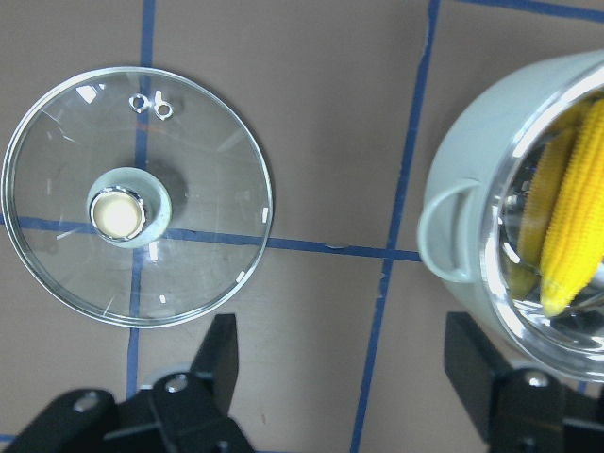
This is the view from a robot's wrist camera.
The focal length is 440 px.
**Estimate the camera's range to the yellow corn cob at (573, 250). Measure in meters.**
0.345 metres.

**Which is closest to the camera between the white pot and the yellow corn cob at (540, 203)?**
The white pot.

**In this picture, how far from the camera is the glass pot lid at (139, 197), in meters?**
0.351 metres.

